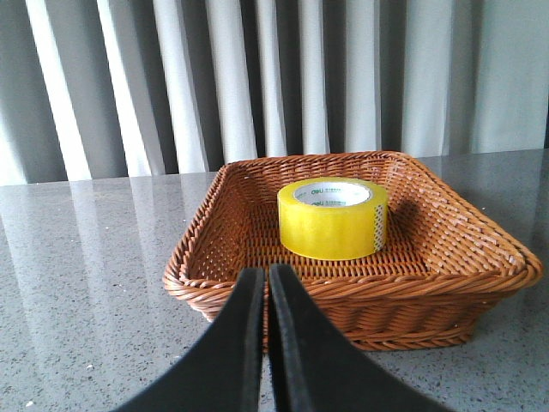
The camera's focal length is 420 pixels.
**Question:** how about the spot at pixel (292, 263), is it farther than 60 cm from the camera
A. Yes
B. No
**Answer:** B. No

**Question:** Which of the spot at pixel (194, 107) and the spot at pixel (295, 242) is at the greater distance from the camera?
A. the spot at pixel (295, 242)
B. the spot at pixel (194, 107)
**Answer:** B. the spot at pixel (194, 107)

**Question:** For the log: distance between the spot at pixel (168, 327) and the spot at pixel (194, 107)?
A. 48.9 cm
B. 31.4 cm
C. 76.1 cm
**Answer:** A. 48.9 cm

